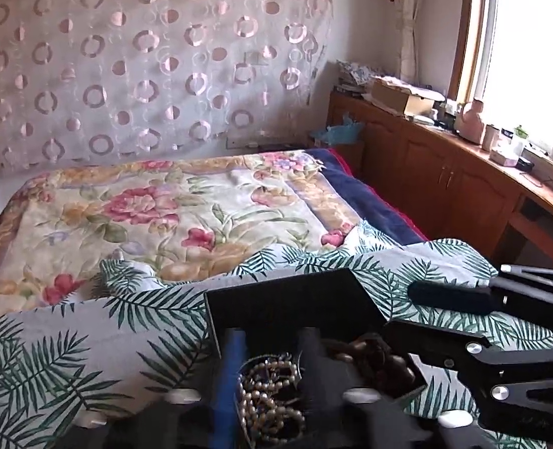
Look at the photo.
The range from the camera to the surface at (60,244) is 74 cm.
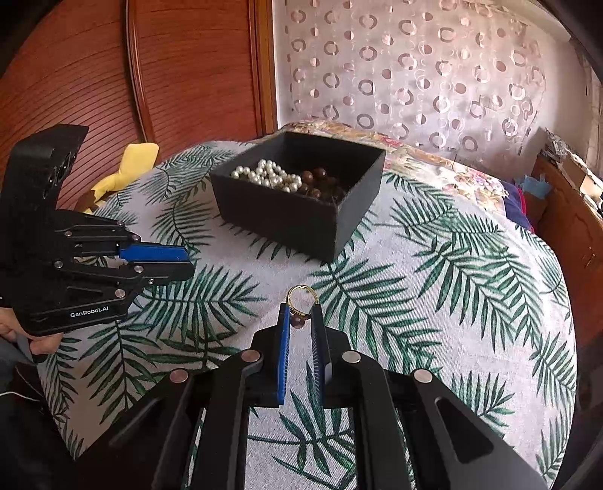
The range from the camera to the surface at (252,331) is 15 cm.
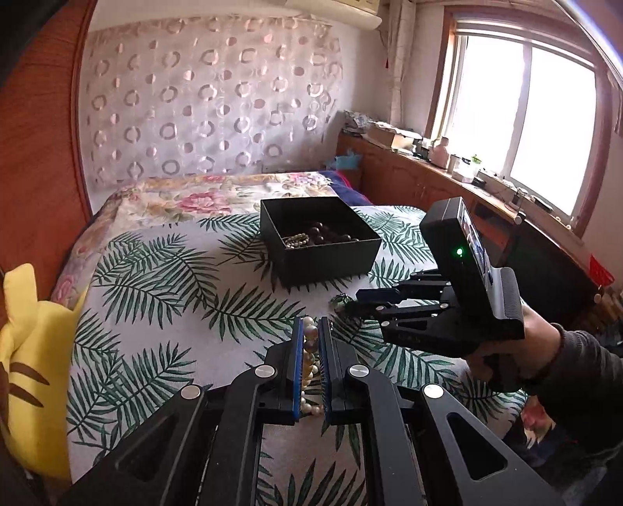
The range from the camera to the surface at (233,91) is 150 cm.
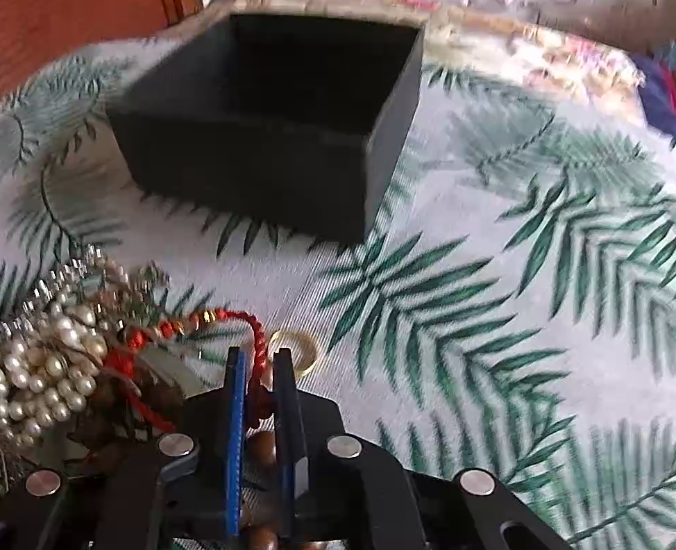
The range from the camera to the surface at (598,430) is 14 cm.
